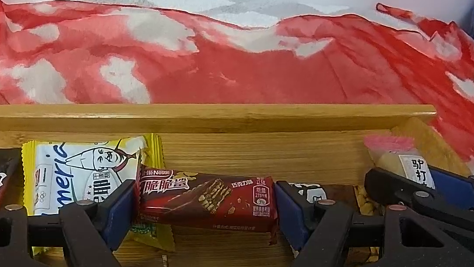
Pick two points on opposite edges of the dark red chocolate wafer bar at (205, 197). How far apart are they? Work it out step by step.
Actual size ≈ 2.4 cm
Edge pixels: (203, 228), (208, 174)
Apparent size = √((208 − 203)² + (228 − 174)²) = 54 px
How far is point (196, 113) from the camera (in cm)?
20.7
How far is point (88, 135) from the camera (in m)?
0.208
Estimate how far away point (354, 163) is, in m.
0.201
